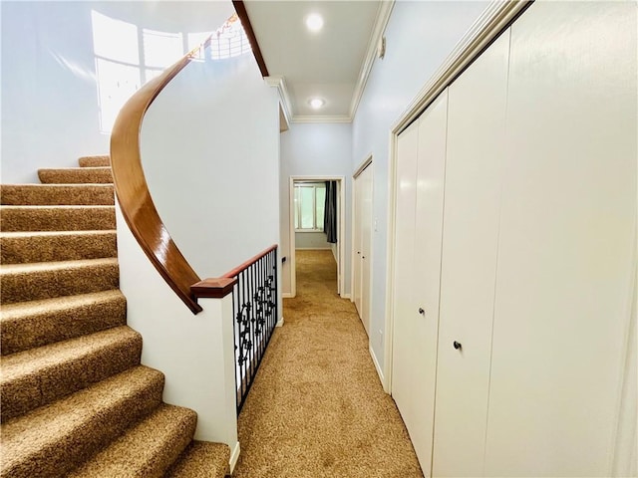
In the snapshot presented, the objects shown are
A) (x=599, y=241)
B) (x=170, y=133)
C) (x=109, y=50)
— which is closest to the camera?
(x=599, y=241)

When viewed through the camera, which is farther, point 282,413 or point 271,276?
point 271,276

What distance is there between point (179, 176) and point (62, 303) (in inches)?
73.5

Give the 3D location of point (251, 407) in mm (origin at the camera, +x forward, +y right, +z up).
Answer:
(1797, -477, -1199)

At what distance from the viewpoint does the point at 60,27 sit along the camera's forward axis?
2.73 m

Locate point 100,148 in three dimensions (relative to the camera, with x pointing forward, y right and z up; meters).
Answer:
(3.12, -2.69, 1.11)

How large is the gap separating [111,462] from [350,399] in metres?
1.40

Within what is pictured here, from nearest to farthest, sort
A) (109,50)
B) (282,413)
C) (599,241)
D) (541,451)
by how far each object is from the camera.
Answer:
(599,241) → (541,451) → (282,413) → (109,50)

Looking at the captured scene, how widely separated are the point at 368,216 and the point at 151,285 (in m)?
2.10

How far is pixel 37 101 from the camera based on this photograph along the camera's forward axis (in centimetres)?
252

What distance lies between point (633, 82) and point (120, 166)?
191 cm

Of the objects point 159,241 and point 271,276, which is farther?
point 271,276

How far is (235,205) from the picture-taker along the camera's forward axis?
3189 mm

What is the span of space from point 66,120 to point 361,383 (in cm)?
407

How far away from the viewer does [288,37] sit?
7.37ft

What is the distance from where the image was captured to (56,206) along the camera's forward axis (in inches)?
74.4

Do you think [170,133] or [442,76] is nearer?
[442,76]

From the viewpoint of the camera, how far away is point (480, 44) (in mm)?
831

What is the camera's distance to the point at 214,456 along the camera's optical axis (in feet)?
4.13

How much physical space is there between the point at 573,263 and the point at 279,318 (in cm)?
295

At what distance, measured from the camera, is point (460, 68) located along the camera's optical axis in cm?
96

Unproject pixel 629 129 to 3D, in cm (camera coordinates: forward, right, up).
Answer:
(44, 54, 19)

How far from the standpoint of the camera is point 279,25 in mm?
2105
